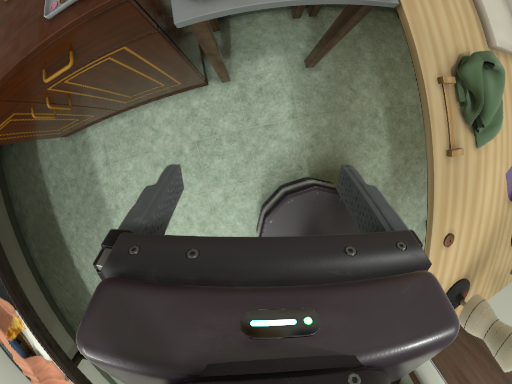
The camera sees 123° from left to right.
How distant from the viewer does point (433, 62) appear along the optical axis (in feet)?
1.307

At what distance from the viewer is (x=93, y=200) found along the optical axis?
126.1 cm

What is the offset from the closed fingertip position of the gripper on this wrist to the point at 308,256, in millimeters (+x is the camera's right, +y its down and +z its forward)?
(12, 31, -93)

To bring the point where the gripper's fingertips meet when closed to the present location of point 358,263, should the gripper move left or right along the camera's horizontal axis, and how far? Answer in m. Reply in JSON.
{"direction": "right", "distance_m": 0.028}

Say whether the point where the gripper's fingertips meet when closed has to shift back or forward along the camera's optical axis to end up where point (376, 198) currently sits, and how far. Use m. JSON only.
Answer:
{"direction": "back", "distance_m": 0.043}

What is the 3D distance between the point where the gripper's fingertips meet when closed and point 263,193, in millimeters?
1109

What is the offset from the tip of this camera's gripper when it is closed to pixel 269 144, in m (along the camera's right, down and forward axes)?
(0.066, -0.234, 1.047)

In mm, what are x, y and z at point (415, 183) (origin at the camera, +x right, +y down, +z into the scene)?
(1014, -54, 1277)

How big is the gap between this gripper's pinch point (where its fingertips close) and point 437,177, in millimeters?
538

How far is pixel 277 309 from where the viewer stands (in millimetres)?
53

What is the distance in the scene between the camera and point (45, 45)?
0.903ft

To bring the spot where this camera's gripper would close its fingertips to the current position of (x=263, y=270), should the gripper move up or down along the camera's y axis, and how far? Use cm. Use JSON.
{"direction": "down", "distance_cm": 3.3}

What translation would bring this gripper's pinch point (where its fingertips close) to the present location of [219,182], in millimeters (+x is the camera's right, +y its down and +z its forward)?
(-198, -40, 1089)

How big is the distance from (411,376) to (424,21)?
2.675 m

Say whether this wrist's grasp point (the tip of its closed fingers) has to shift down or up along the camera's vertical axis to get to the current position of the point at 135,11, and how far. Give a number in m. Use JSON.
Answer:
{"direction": "up", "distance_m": 0.340}

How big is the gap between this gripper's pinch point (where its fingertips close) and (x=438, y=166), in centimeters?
53.6

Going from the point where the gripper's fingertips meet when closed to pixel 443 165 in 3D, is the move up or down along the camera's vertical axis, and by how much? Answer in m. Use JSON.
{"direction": "up", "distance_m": 0.055}

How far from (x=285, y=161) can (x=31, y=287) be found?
7.552 feet

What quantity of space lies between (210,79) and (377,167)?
1045 millimetres

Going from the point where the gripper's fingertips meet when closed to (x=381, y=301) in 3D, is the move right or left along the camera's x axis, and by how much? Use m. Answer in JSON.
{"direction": "right", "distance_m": 0.030}
